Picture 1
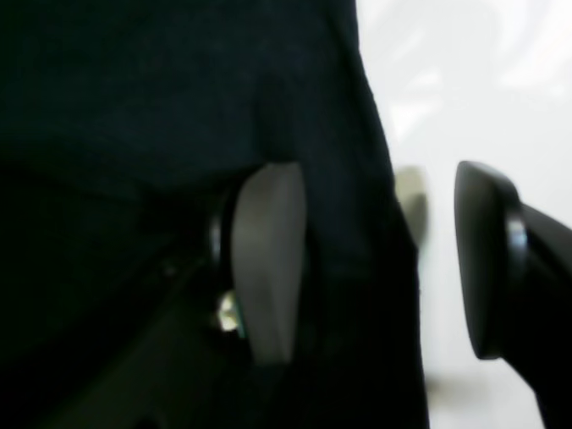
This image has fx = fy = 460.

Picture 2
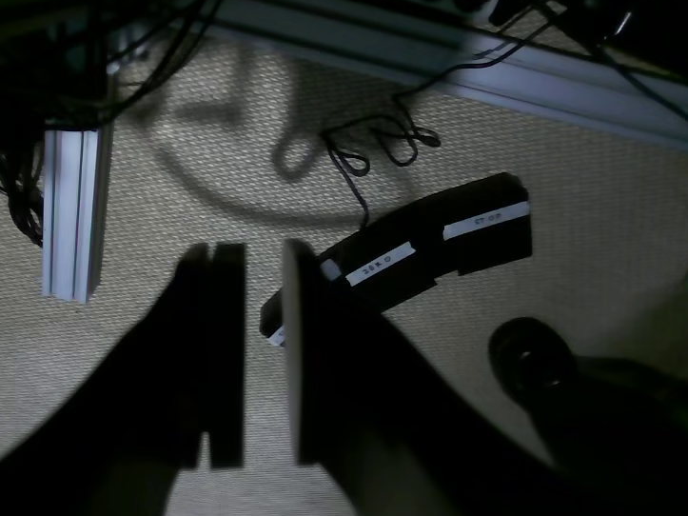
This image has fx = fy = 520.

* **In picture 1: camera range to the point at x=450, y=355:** 6 inches
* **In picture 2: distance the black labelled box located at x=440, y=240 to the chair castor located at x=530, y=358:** 9 inches
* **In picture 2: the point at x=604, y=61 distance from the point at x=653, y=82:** 2 inches
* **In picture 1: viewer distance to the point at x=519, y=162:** 5 inches
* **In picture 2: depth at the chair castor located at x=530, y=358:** 29 inches
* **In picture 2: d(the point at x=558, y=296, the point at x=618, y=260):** 3 inches
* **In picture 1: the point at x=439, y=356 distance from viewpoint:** 6 inches
